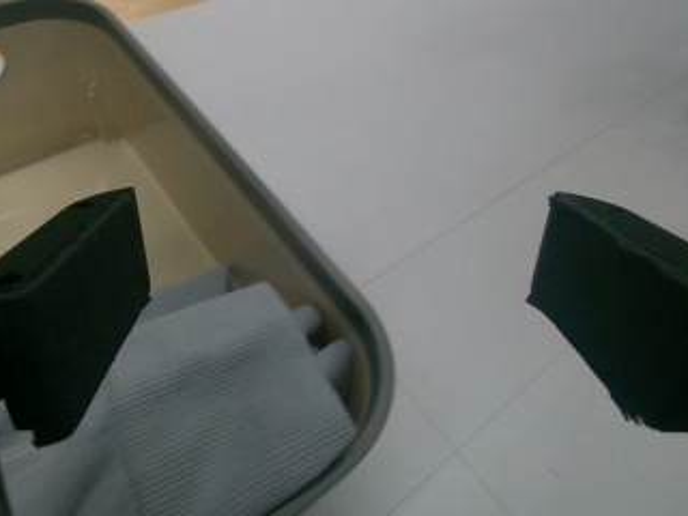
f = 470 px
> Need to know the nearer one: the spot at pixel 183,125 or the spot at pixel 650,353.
The spot at pixel 650,353.
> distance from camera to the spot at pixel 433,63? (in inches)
About 15.4 inches.
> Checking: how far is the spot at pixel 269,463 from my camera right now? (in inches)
About 4.8 inches.
